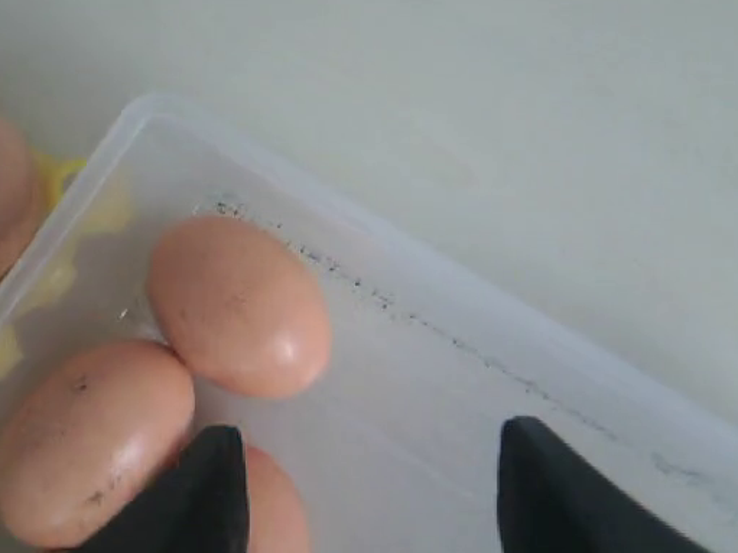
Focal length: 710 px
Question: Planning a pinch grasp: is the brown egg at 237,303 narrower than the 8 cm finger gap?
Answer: Yep

